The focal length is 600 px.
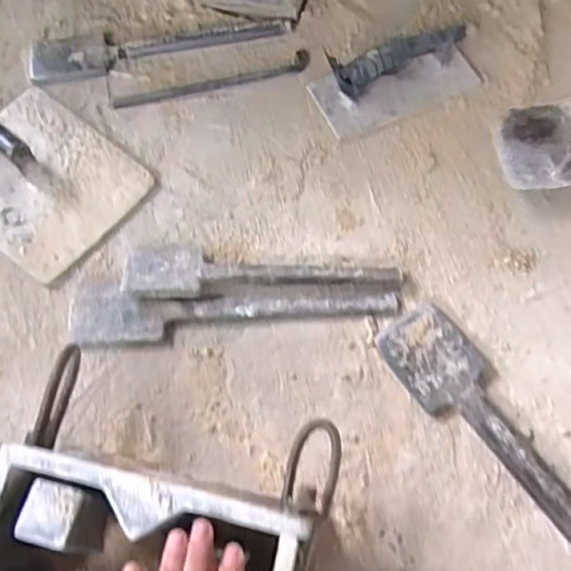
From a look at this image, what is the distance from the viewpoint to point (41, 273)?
0.623 metres

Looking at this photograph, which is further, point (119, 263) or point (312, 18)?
point (312, 18)

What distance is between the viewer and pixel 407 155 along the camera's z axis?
0.667 m

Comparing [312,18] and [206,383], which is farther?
[312,18]

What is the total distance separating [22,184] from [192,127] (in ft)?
0.652

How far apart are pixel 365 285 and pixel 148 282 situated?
0.217 metres

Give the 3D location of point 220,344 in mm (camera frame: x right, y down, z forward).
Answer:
(-64, 58, 599)

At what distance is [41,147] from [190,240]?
0.682 feet

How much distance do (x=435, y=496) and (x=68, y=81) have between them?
0.609 metres

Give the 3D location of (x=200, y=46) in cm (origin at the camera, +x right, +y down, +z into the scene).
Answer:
(-10.3, -28.7, 72.8)

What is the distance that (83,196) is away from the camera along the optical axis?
65.8cm

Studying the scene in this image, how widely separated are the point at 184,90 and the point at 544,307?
0.467 metres

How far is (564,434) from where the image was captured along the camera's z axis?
0.559m

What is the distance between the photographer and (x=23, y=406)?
0.585m

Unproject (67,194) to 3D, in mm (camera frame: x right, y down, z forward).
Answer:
(-238, -99, 660)

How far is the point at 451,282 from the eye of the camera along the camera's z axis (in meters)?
0.617

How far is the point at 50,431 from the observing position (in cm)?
50.2

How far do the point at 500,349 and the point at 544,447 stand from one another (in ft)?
0.322

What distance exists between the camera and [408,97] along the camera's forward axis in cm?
68.5

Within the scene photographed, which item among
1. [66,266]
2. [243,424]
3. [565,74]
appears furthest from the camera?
[565,74]

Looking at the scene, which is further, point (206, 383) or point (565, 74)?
point (565, 74)

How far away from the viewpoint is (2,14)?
2.475 ft

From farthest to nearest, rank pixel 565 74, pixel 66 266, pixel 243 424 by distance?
pixel 565 74
pixel 66 266
pixel 243 424
